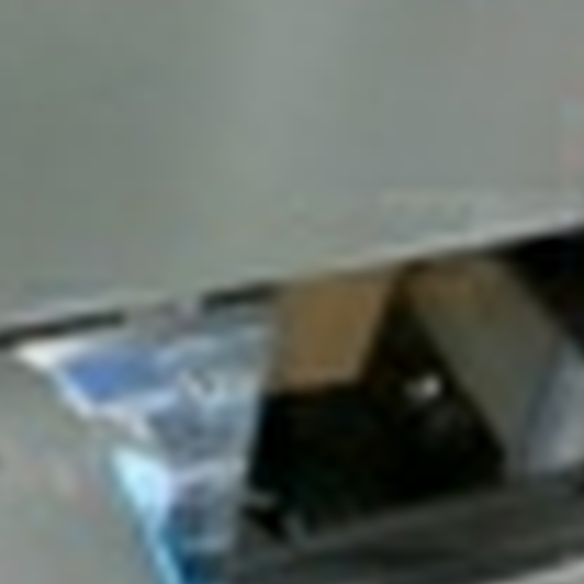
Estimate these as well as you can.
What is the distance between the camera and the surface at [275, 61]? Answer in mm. ~284 millimeters.
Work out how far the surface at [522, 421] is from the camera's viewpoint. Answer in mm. ~1459 millimeters.
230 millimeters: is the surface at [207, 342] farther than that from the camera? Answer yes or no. Yes.
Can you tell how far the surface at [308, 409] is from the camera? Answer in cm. ~171.8 centimeters.
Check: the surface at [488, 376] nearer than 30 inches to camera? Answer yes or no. No.
